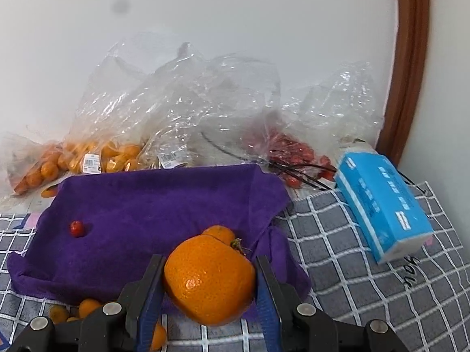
Teleop here, how wide is the orange @ (209, 280) so I can set the jaws?
Options: 82 millimetres | 40 millimetres
40 millimetres
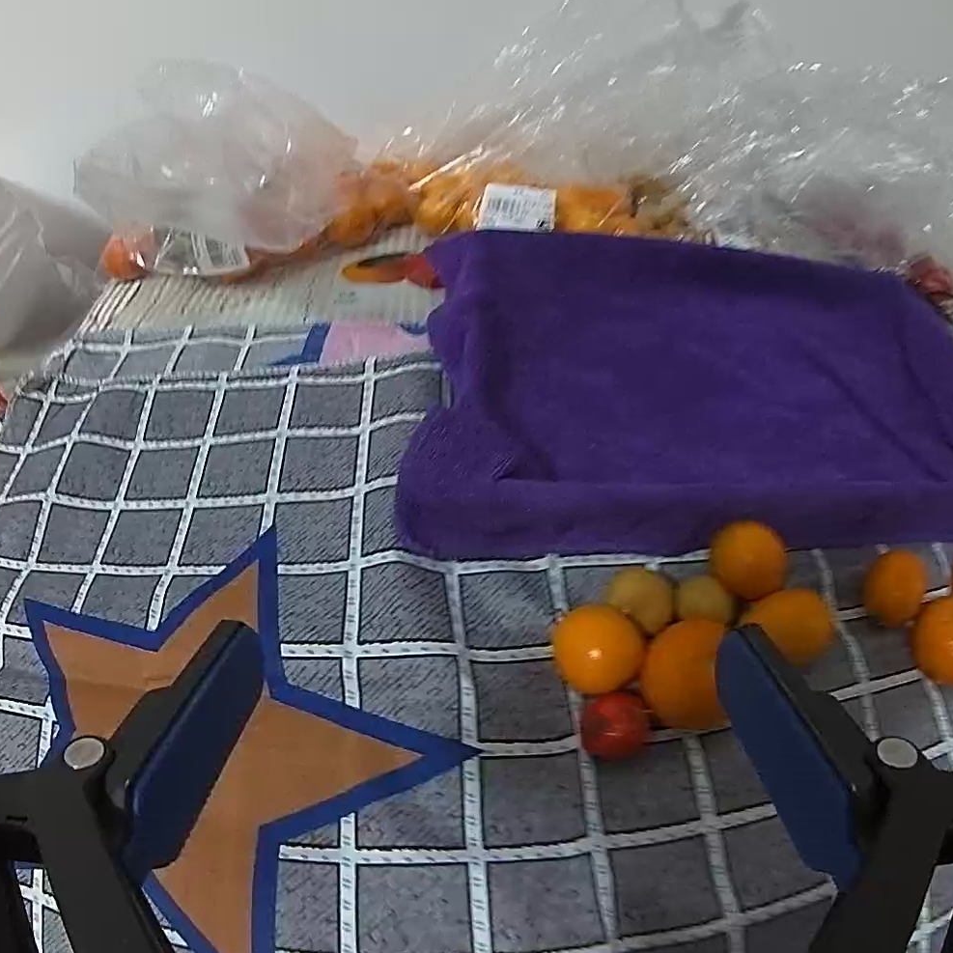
Teleop here, how wide is the large round orange mandarin @ (598, 646) so I can set the jaws?
Options: 32 millimetres | 11 millimetres | 19 millimetres
32 millimetres
